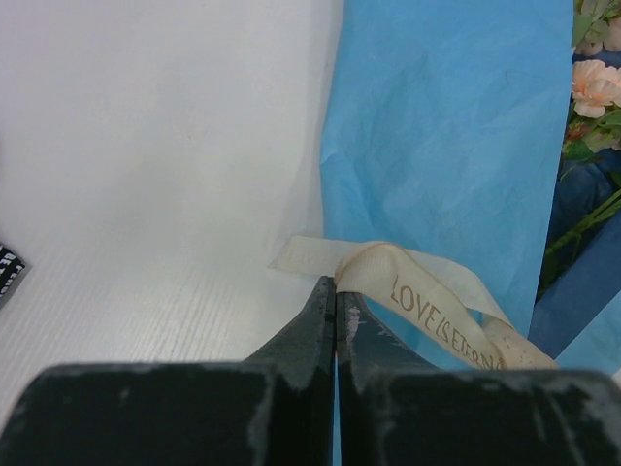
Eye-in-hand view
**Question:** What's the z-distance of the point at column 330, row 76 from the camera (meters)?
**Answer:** Looks like 0.362 meters.

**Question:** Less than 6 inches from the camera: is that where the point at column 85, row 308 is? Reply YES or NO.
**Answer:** NO.

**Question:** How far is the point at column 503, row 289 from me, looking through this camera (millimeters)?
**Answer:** Depth: 232 millimeters.

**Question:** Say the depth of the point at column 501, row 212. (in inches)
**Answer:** Approximately 9.7 inches.

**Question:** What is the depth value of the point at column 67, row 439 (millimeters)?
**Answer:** Close to 31 millimeters.

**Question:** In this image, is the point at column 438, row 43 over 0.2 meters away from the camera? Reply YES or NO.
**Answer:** YES.

